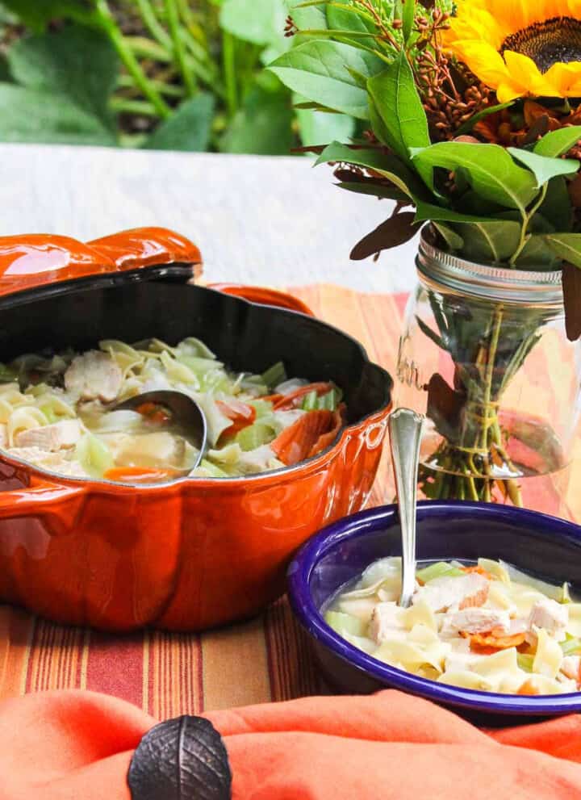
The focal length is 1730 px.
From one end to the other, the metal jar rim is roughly 9 cm.
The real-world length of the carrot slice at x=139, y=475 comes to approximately 4 cm.
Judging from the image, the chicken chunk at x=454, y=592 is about 4 cm long.
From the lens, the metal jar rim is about 102 cm away.
